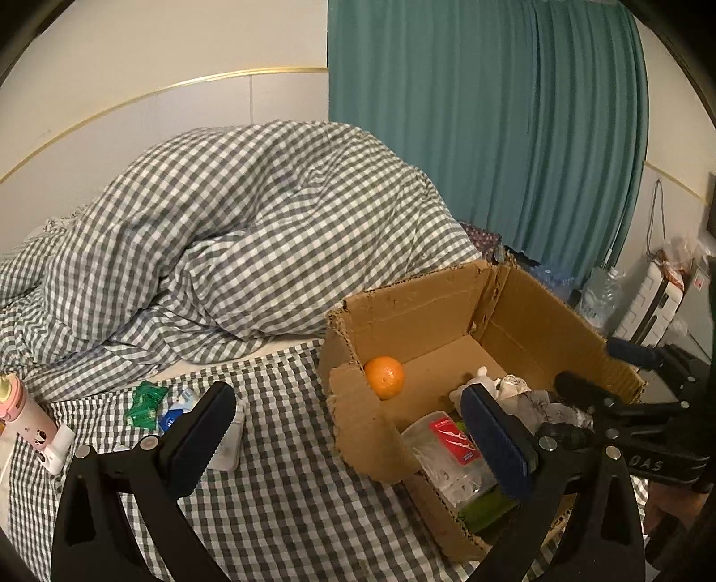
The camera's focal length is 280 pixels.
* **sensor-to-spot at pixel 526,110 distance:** 1297 mm.
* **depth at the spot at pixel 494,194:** 1691 mm.
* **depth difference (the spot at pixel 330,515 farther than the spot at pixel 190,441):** 161 mm.
